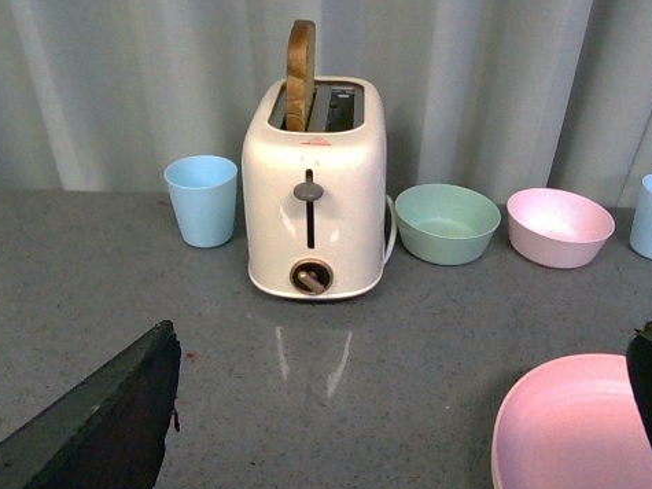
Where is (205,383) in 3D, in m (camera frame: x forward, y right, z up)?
(0.460, -0.099, -0.114)

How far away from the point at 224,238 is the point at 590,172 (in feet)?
1.551

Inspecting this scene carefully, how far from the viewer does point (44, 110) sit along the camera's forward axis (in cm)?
66.4

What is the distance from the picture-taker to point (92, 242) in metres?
0.634

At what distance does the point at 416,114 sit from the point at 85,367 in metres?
0.450

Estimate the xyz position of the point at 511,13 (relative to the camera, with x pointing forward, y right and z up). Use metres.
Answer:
(0.600, 0.210, 0.262)

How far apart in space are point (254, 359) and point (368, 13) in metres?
0.408

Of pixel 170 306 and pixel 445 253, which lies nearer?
pixel 170 306

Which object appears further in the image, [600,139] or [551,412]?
[600,139]

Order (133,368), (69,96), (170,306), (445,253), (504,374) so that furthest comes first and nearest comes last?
1. (69,96)
2. (445,253)
3. (170,306)
4. (504,374)
5. (133,368)

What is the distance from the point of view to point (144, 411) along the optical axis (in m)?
0.087

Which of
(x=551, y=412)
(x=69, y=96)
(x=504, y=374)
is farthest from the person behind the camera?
(x=69, y=96)

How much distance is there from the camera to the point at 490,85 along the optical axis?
65.6cm

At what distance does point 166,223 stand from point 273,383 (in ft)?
0.972

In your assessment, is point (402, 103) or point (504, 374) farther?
point (402, 103)

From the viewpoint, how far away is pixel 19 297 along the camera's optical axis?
1.808 ft

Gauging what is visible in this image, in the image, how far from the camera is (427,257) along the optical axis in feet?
1.975

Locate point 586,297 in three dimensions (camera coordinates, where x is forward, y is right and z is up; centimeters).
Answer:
(56.0, 27.3, -5.5)

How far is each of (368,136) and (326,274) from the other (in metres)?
0.130

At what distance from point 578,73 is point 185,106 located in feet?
1.565

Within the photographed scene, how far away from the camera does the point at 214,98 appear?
0.661 meters

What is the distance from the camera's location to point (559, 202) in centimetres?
66.4

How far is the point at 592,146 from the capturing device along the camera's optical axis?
2.213 feet
